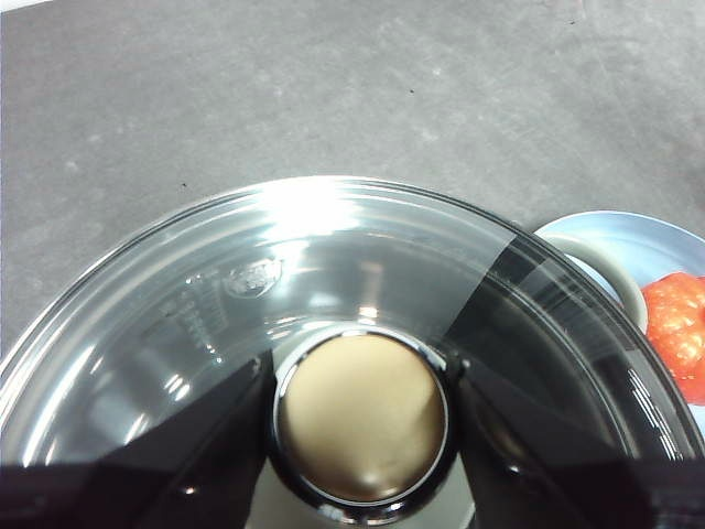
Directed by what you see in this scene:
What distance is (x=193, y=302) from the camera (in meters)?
0.214

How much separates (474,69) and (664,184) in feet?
0.683

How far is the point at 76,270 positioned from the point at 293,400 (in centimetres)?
30.2

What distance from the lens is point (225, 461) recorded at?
100mm

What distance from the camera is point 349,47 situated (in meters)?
0.509

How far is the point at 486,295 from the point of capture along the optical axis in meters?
0.200

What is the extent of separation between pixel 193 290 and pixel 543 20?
0.532 metres

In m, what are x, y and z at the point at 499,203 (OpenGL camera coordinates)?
(0.115, 0.051, -0.414)

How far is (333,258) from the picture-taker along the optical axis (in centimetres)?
21.9

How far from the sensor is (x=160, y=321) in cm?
20.9

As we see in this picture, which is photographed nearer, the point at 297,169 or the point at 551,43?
the point at 297,169

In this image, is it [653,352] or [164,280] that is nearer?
[653,352]

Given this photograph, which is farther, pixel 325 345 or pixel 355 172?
pixel 355 172

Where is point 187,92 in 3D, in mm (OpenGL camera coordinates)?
(-156, 157, -454)

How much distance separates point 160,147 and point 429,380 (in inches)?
14.73

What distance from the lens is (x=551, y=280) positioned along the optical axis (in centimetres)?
18.9

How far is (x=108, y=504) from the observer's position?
0.064 meters

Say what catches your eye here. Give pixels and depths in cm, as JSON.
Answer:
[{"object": "pale knob", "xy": [360, 414], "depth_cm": 10.8}]
